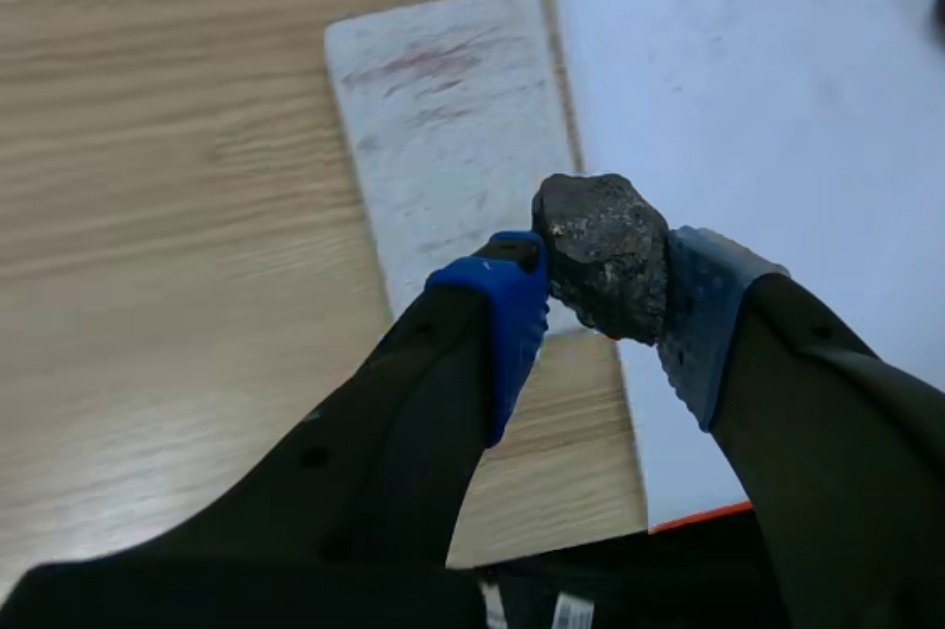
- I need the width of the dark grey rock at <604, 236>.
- Roughly 2.2 centimetres.
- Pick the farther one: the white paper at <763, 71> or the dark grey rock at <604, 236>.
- The white paper.
